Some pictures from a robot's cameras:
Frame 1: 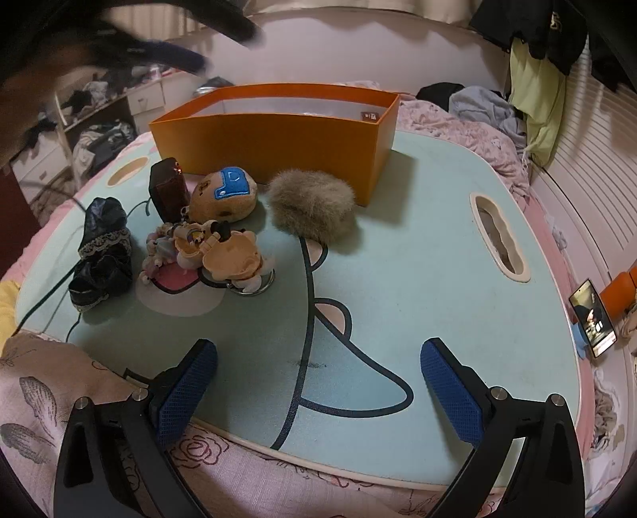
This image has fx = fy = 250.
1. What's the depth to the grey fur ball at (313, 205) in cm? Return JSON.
{"estimate_cm": 14.7}
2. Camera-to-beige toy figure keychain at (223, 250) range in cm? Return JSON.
{"estimate_cm": 13.4}
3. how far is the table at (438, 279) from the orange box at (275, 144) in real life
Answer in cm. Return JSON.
{"estimate_cm": 14.9}
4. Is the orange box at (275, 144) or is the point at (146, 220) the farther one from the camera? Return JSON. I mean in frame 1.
{"estimate": "point at (146, 220)"}
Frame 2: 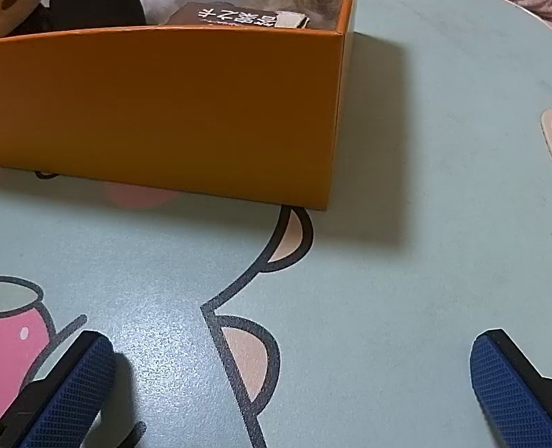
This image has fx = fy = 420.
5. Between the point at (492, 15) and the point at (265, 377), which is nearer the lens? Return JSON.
{"estimate": "point at (265, 377)"}
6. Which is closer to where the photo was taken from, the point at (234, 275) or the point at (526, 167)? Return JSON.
{"estimate": "point at (234, 275)"}
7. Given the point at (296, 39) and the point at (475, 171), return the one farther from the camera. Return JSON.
{"estimate": "point at (475, 171)"}
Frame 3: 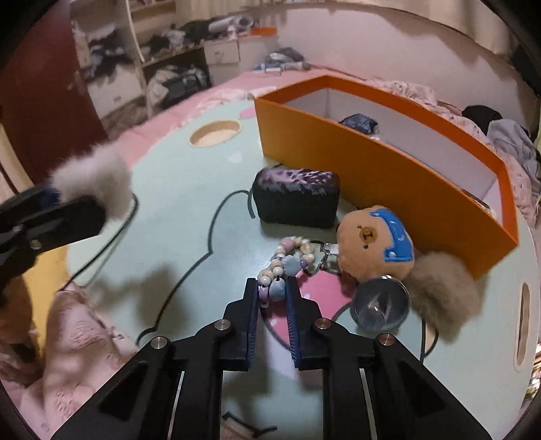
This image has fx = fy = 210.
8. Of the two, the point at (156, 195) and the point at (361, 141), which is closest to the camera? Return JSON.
{"estimate": "point at (361, 141)"}
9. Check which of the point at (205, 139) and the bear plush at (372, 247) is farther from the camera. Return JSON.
{"estimate": "point at (205, 139)"}
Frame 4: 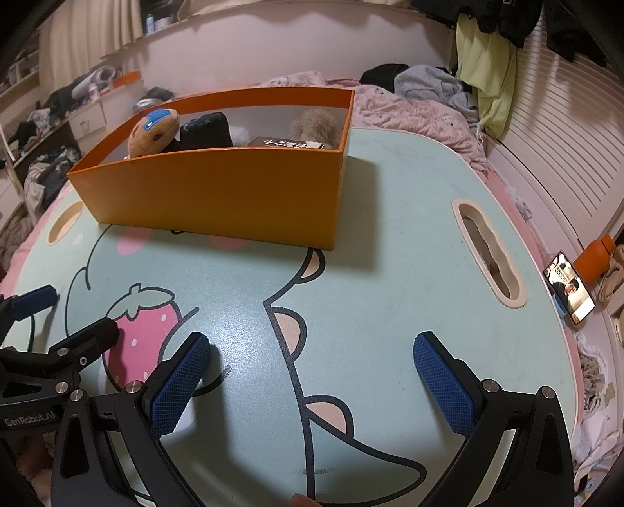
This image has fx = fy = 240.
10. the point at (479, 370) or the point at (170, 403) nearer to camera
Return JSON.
{"estimate": "point at (170, 403)"}
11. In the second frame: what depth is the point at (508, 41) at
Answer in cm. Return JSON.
{"estimate_cm": 21.1}
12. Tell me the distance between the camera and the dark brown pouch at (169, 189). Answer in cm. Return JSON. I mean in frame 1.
{"estimate_cm": 15.3}
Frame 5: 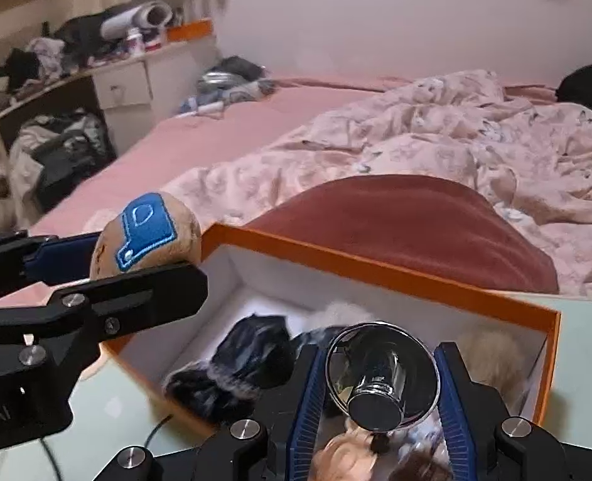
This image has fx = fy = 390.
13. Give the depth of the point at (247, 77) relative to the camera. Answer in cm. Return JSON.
{"estimate_cm": 150.5}
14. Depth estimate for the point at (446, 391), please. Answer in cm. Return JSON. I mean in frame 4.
{"estimate_cm": 7.3}
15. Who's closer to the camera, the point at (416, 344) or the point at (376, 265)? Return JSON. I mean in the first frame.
{"estimate": "point at (416, 344)"}
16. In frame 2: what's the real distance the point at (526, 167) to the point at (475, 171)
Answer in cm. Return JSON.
{"estimate_cm": 2.7}
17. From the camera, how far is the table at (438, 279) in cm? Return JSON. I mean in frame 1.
{"estimate_cm": 14.6}
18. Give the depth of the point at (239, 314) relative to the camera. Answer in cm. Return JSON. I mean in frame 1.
{"estimate_cm": 13.3}
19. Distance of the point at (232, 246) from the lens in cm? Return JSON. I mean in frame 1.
{"estimate_cm": 13.5}
